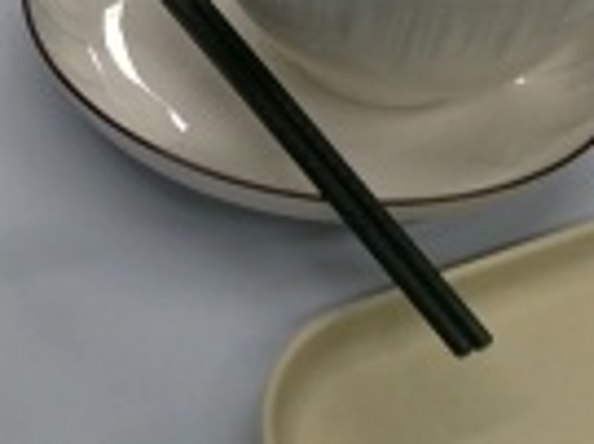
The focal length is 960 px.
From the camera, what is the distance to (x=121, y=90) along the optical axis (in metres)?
0.275

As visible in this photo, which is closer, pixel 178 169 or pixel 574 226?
pixel 178 169

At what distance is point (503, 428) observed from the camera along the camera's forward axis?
0.740ft

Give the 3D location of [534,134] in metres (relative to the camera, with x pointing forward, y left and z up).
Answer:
(0.280, -0.066, 0.025)

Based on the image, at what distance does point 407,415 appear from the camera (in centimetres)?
22.3

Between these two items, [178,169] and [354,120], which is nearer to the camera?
[178,169]

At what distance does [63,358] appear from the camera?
22.3 cm

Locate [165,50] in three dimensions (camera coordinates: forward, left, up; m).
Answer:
(0.292, 0.041, 0.053)

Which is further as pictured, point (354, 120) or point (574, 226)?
point (354, 120)

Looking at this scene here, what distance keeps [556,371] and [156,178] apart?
11.6cm

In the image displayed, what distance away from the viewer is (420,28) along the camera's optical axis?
0.231 meters

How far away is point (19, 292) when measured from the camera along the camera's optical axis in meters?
0.234

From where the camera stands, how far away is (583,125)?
0.270m

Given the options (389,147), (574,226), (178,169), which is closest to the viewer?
(178,169)

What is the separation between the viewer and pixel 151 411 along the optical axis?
217 millimetres

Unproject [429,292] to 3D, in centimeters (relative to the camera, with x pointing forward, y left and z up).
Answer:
(20.7, -2.7, -1.5)

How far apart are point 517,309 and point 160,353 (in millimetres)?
91

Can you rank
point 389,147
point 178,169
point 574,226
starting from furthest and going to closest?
point 389,147 > point 574,226 > point 178,169

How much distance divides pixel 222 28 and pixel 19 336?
0.297ft

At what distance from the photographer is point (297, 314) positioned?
241 mm

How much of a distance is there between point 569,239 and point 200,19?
0.361 ft

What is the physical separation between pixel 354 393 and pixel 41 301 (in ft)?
0.261

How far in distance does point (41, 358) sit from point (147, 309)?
0.029m
